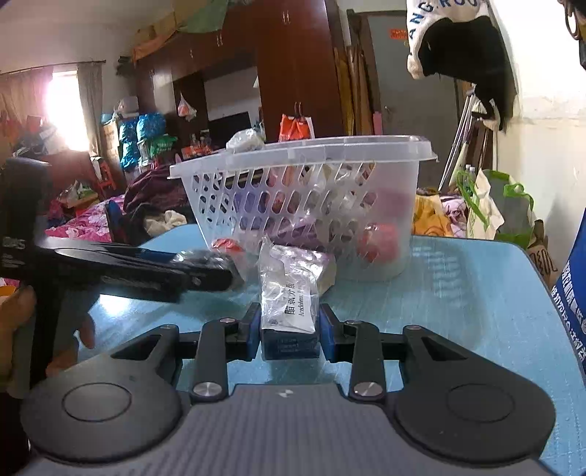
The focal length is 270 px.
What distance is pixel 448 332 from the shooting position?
169 mm

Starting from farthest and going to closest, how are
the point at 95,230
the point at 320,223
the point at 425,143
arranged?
the point at 95,230
the point at 320,223
the point at 425,143

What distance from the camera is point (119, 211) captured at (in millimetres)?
1005

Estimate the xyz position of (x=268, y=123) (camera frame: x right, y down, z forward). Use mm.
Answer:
(-207, -1163, 2434)

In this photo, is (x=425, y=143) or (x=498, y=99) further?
(x=498, y=99)

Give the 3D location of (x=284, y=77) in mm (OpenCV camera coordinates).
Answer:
(-51, -1537, 2174)

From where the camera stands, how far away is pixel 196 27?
2162mm

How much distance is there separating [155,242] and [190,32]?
10.155ft

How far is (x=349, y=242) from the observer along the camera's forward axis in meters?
0.24

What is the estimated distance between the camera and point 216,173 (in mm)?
262

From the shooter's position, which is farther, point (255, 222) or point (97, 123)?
point (97, 123)

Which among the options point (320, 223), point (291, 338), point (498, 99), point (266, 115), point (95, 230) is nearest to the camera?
point (291, 338)

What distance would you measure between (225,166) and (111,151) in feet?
12.35

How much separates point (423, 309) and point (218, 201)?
0.23 m

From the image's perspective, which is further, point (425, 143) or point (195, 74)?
point (195, 74)

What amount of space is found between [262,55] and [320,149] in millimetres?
2616

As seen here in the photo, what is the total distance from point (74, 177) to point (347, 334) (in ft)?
11.07

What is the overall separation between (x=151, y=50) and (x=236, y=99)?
1.41 meters

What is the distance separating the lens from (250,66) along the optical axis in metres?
2.56

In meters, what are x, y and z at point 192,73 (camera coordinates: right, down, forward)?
(-1.096, -1.935, 2.493)

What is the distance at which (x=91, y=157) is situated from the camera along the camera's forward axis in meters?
2.72

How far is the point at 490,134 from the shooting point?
106.7 centimetres

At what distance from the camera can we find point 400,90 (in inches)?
82.36
